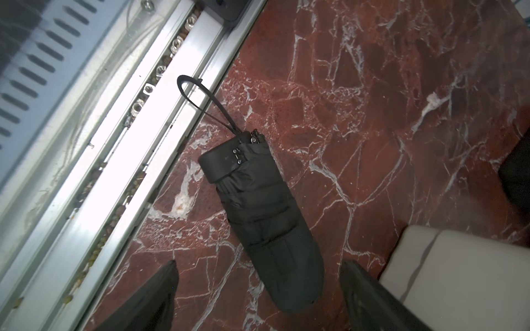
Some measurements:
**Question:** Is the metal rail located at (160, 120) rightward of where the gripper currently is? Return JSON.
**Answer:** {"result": false}

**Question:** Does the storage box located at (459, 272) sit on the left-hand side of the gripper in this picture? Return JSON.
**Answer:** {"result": false}

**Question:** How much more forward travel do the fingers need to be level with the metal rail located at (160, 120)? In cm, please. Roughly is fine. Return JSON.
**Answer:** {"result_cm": 11}

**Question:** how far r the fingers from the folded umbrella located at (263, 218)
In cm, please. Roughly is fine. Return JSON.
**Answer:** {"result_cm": 6}

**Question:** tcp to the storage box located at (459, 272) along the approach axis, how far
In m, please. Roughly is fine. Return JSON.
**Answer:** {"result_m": 0.05}

